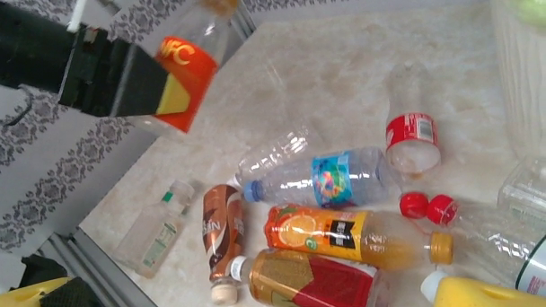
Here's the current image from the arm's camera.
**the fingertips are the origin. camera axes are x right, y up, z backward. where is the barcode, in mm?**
(198, 78, -326)

